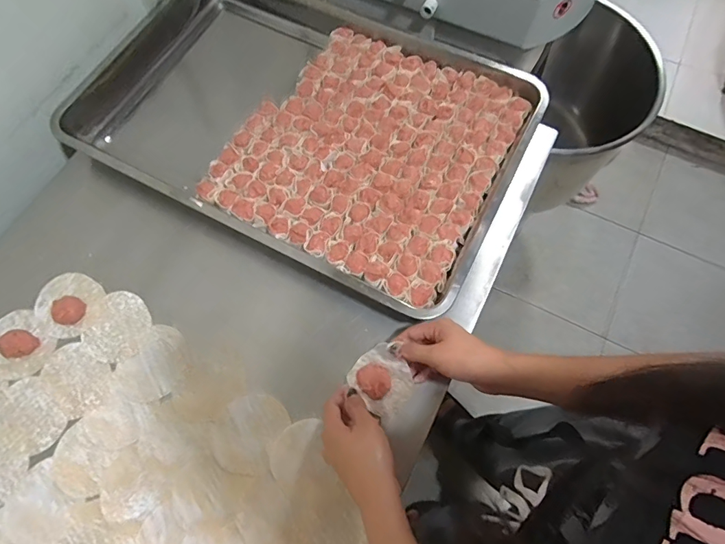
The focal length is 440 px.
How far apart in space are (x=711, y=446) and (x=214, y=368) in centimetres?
46.4

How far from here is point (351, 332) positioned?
1.766 feet

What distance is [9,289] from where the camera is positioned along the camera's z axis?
55.9cm

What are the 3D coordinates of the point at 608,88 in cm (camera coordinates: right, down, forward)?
(63.5, -47.2, 113.1)

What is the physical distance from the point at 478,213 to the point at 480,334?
3.229ft

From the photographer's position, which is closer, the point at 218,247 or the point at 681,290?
the point at 218,247

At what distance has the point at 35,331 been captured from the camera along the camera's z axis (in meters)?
0.532

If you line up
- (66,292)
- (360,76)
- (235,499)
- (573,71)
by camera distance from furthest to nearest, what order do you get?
(573,71), (360,76), (66,292), (235,499)

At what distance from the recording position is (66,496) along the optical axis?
46.7 centimetres

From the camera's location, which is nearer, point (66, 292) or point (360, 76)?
point (66, 292)

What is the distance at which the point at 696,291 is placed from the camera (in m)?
1.376

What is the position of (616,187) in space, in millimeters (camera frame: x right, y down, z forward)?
(881, -292, 1524)

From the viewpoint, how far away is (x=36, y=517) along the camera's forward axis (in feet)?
1.511

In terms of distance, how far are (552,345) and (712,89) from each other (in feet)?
3.647

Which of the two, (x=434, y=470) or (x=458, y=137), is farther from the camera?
(x=434, y=470)

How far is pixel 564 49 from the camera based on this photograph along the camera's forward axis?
112.3 centimetres

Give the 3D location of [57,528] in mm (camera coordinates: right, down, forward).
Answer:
(-318, 267, 457)

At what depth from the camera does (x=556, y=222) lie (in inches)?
58.37

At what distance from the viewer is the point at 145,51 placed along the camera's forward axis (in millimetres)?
767

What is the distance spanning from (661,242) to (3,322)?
172.1cm

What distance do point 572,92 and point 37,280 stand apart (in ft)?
4.180

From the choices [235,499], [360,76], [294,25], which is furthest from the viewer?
[294,25]

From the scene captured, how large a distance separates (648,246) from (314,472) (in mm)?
1443
